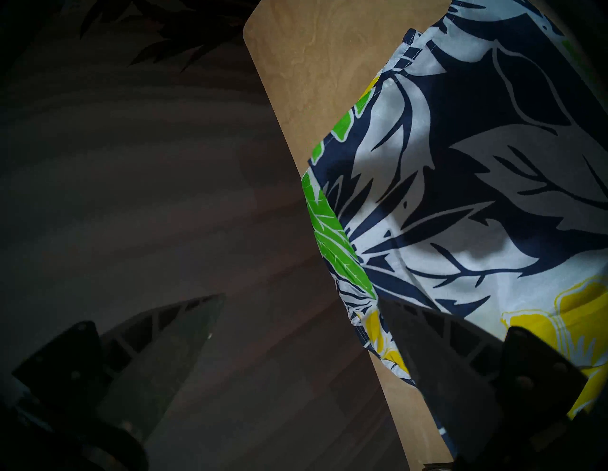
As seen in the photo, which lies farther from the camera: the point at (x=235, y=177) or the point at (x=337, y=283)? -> In terms of distance to the camera, between the point at (x=235, y=177) and the point at (x=337, y=283) the larger belongs to the point at (x=235, y=177).
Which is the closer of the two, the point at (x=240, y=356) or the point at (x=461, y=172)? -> Of the point at (x=240, y=356) and the point at (x=461, y=172), the one in front from the camera's view is the point at (x=461, y=172).
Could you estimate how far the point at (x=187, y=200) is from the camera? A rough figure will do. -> The point at (x=187, y=200) appears at a camera distance of 69 cm.
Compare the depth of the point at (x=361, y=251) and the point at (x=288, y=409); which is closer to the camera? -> Out of the point at (x=361, y=251) and the point at (x=288, y=409), closest to the camera is the point at (x=361, y=251).
